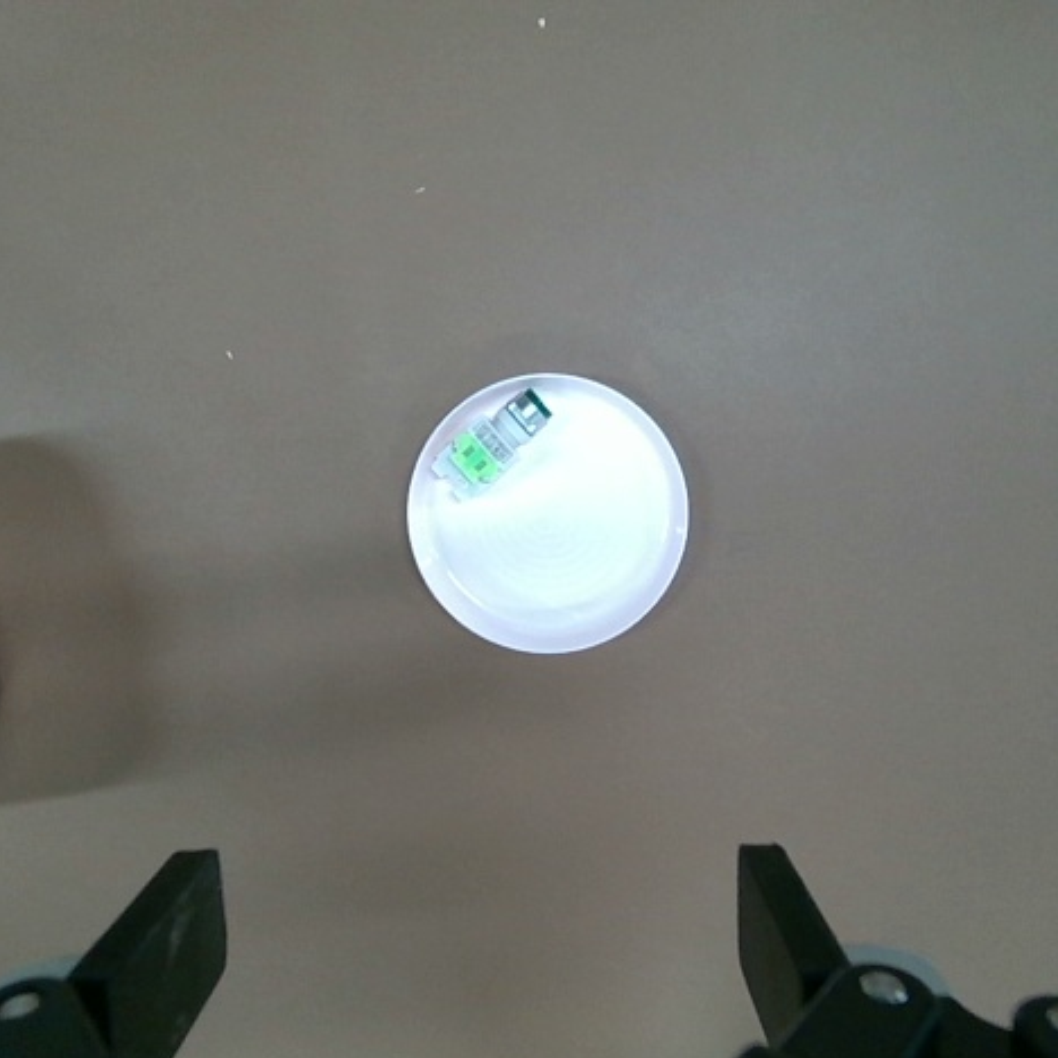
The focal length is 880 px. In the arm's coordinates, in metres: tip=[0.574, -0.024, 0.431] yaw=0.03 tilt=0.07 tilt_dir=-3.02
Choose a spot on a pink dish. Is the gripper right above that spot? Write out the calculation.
Pink dish: pixel (579, 577)
Going straight down, the gripper lands at: (560, 556)
Offset right in the picture ≈ 0.013 m
Offset up in the picture ≈ -0.014 m
Picture right, in the arm's axes = (cos(yaw), sin(yaw)) = (cos(0.03), sin(0.03)) = (1.000, 0.030)
Picture up, in the arm's axes = (-sin(yaw), cos(yaw)) = (-0.030, 1.000)
Move = offset right × picture right + offset up × picture up = 0.013 × (1.000, 0.030) + (-0.014) × (-0.030, 1.000) = (0.013, -0.014) m
New position = tip + move = (0.574, -0.024) + (0.013, -0.014) = (0.587, -0.038) m
Length of the move = √(0.013² + (-0.014)²) = 0.019 m
Lined up (within 0.02 m)? 0.019 < 0.02, so yes
